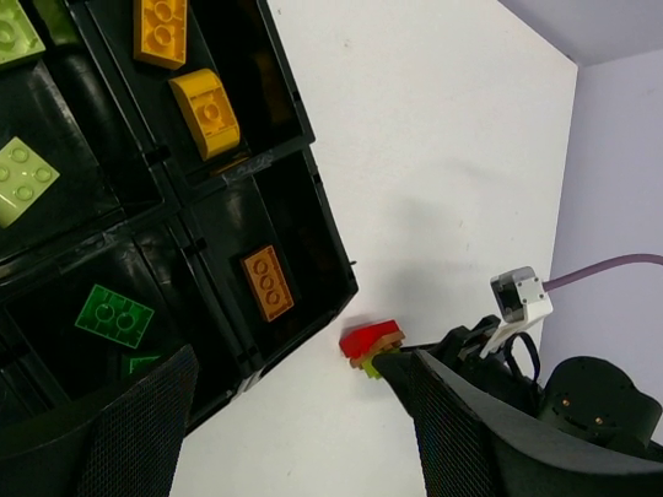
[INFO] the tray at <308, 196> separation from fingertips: 257 millimetres
